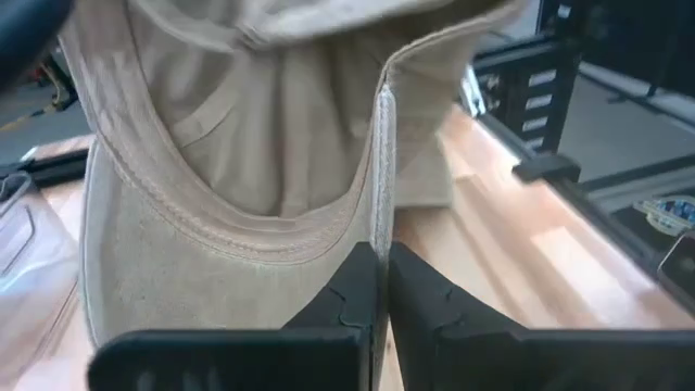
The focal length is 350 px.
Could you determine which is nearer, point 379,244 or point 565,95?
point 379,244

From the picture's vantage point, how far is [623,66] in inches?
81.59

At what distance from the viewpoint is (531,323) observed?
9.64 inches

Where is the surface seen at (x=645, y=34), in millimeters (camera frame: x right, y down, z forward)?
(1619, -904, 1908)

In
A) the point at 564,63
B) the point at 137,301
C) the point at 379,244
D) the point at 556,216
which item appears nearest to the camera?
the point at 379,244

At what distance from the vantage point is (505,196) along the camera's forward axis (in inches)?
13.67

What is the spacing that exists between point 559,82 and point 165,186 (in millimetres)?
624

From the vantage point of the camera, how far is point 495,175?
37.3 cm

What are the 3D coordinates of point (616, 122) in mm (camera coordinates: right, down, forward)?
(1391, -403, 1819)

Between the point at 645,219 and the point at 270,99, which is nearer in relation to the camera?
the point at 270,99

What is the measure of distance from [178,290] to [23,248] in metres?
0.24

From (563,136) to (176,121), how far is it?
2.03 m

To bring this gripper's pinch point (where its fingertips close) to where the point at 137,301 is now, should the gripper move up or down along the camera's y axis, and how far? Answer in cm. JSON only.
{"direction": "down", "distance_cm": 3.0}

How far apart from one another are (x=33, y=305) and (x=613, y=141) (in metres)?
2.14

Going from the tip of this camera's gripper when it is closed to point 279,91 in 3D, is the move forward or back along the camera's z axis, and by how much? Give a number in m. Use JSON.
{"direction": "forward", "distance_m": 0.068}

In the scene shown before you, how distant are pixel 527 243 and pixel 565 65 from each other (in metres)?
0.42

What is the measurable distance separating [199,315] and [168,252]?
35 millimetres

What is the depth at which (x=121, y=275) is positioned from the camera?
170 mm

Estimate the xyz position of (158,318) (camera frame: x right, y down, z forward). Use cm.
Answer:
(-9.1, 5.7, 16.6)

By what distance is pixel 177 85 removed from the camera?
0.584 ft

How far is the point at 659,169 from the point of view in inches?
59.19

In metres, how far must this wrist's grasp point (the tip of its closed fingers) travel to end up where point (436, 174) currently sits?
0.28

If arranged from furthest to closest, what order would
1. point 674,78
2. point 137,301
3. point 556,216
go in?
point 674,78
point 556,216
point 137,301

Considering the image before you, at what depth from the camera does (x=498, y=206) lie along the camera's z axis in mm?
337

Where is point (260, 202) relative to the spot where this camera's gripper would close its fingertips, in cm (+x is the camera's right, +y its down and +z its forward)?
(-5.9, -1.7, 8.2)

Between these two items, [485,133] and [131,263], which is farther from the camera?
[485,133]

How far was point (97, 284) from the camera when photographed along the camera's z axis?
0.17 meters
